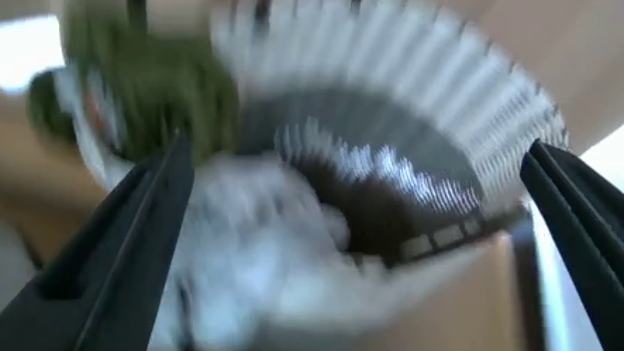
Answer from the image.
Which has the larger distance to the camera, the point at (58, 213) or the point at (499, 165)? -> point at (58, 213)
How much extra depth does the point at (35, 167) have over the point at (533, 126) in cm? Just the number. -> 18.7
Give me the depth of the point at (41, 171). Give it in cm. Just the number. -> 75.7
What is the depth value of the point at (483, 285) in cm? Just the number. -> 89.4
